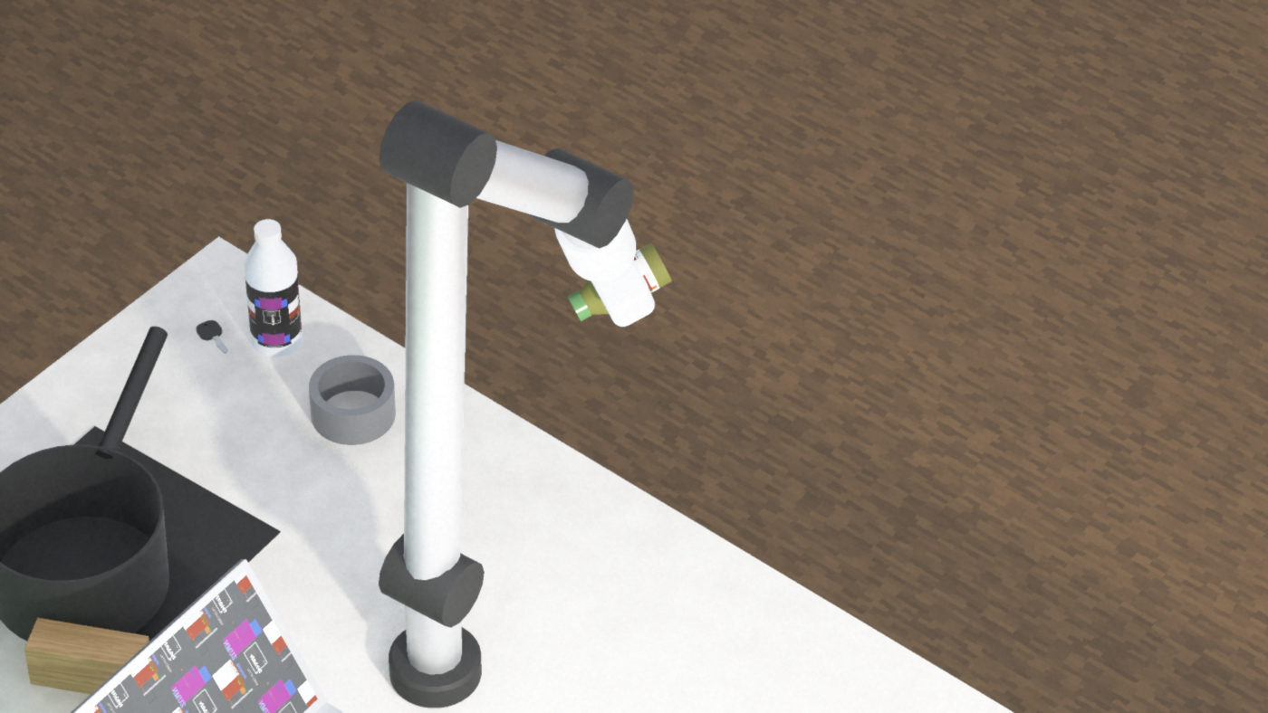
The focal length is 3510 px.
distance from the pot at <85, 527> to the surface at <4, 395> (feet)? Return JSON.
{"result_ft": 4.5}
Quick one: depth of the block at <77, 654> (feet)? Return JSON.
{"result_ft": 12.1}
How far does the bottle at <273, 293> sit from the block at <77, 654> (feet)? Return JSON.
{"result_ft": 1.7}
